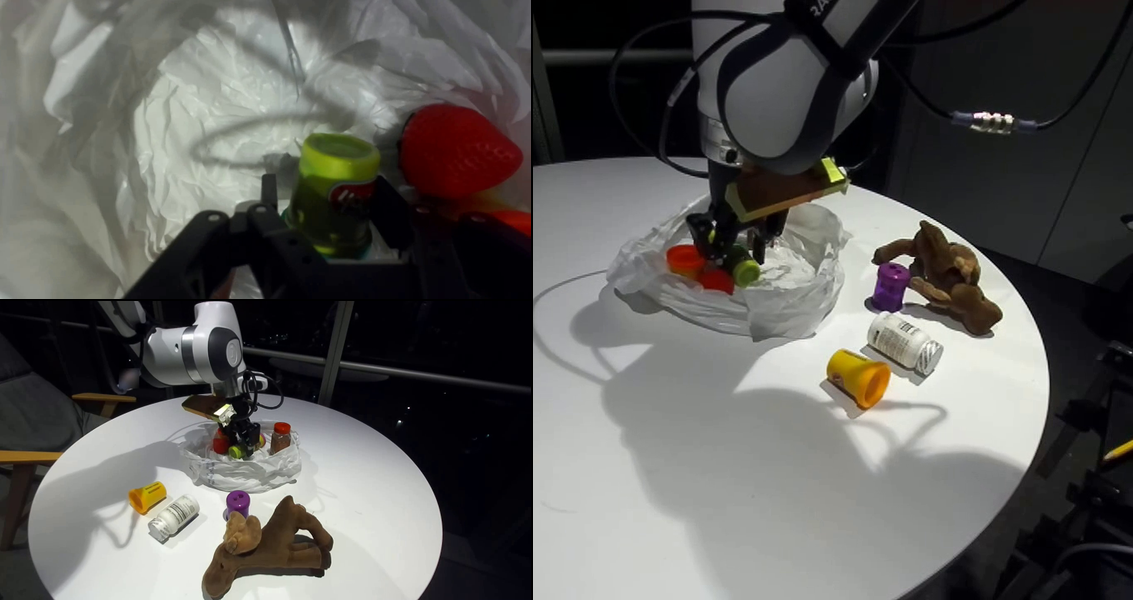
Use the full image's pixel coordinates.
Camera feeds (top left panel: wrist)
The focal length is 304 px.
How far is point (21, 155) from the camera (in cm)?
13.9
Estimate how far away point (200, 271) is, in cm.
9.4
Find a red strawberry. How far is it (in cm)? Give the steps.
Position in the image: (456, 151)
Opposite edges: (420, 193), (486, 118)
Size in pixels = √((486 − 420)² + (193 − 118)²) = 100 px
Real size ≈ 4.3 cm
Distance from the camera = focal length × real size ÷ size in pixels = 304 × 4.3 ÷ 100 = 13.1 cm
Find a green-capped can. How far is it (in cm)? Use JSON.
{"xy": [323, 199], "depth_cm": 13.3}
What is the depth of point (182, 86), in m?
0.161
